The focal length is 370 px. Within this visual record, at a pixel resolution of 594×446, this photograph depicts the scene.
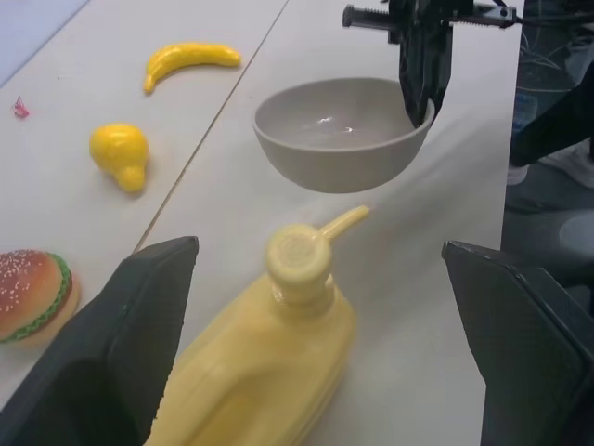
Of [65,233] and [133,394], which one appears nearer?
[133,394]

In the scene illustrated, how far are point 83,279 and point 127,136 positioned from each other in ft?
0.467

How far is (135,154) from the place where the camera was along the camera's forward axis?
0.363m

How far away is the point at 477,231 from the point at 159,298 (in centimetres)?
30.7

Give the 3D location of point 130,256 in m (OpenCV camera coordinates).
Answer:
(-0.035, 0.007, 0.077)

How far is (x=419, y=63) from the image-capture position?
0.231 m

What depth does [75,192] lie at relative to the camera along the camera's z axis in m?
0.386

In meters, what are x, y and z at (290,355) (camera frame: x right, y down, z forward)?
(-0.003, 0.061, 0.171)

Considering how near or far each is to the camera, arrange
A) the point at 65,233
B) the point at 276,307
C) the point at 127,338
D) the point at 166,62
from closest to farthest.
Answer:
the point at 127,338
the point at 276,307
the point at 65,233
the point at 166,62

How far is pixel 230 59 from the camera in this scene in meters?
0.485

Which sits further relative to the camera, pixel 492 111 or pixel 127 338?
pixel 492 111

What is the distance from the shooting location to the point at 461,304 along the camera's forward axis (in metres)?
0.092

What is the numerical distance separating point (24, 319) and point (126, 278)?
27.4 cm

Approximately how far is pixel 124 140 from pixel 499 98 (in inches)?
15.91

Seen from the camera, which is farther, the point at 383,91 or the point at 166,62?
the point at 166,62

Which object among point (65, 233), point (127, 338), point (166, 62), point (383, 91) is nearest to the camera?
point (127, 338)

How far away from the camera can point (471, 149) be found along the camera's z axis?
1.208 feet

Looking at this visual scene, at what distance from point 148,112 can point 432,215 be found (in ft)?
1.162

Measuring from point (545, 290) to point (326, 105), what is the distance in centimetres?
24.6

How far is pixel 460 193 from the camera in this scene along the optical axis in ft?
1.114

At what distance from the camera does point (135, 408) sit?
6.3 cm

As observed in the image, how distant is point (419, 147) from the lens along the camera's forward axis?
0.229 m

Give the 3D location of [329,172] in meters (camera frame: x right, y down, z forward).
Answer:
(0.019, -0.030, 0.212)
